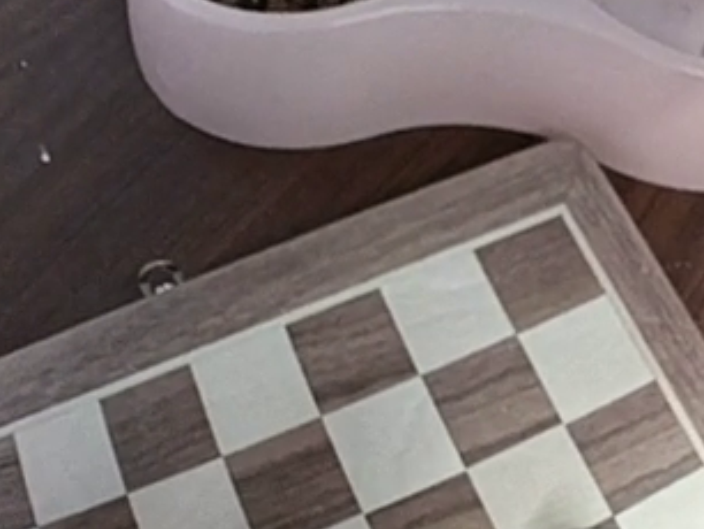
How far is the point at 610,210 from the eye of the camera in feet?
0.769

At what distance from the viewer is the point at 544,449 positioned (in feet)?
0.676

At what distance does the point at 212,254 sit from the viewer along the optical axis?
268 millimetres

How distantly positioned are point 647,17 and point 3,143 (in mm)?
269

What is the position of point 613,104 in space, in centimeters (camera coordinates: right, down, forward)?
(8.7, -5.4, 24.6)

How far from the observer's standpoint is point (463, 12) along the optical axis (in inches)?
9.51

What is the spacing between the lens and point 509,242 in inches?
9.18

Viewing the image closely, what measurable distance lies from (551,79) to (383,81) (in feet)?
0.189

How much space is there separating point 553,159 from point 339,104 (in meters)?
0.077

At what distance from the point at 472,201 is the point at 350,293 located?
0.159ft

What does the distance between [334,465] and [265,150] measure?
0.125 meters

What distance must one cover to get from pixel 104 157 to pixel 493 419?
0.177m

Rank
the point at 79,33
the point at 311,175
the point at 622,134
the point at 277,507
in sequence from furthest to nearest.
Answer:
the point at 79,33
the point at 311,175
the point at 622,134
the point at 277,507

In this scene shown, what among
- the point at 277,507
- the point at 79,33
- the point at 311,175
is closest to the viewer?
the point at 277,507

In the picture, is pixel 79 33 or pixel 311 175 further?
pixel 79 33

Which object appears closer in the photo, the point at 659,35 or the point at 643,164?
the point at 643,164

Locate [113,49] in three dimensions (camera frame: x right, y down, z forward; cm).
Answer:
(-10.4, -8.8, 31.2)

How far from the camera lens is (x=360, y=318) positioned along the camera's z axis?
0.228 meters

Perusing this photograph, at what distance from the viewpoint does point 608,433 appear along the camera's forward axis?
206 millimetres

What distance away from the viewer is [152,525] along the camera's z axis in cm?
20.8

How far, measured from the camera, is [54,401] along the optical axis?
0.226 meters

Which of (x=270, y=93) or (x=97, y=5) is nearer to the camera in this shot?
(x=270, y=93)

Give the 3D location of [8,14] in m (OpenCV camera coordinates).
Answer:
(-0.165, -0.112, 0.329)
